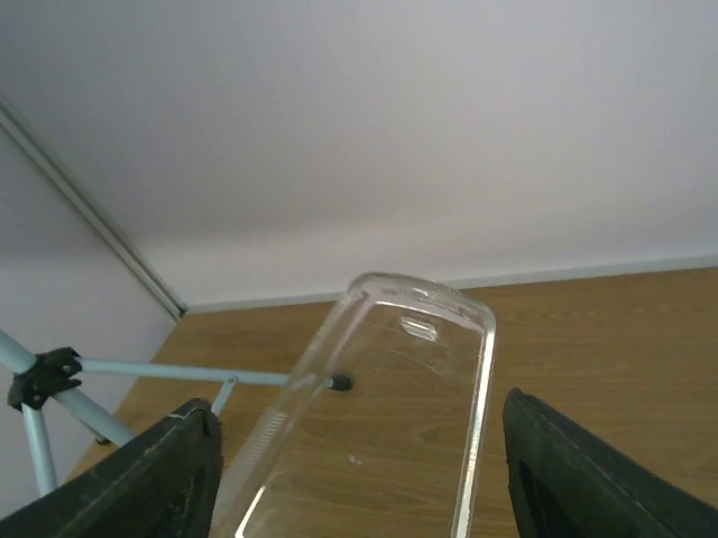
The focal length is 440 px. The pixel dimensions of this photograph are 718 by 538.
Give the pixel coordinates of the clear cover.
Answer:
[415, 369]

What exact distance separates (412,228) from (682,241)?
328 mm

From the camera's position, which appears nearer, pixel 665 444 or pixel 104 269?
pixel 665 444

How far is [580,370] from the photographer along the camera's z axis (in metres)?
0.46

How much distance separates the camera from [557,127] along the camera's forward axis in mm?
469

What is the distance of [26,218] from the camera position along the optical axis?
674 mm

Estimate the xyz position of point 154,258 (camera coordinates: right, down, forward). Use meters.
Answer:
(-0.390, -0.023, 0.824)

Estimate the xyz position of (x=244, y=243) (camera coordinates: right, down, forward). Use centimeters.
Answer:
(-19.4, -4.5, 73.0)

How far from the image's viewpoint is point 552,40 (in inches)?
16.33

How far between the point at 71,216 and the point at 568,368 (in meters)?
0.79

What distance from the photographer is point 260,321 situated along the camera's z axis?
75.0cm

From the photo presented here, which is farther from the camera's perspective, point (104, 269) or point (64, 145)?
point (104, 269)

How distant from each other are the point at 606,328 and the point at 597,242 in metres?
0.12

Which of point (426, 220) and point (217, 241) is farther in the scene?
point (217, 241)

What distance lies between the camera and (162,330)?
0.87 metres

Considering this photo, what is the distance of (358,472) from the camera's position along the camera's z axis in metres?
0.47

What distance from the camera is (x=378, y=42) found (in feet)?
1.50
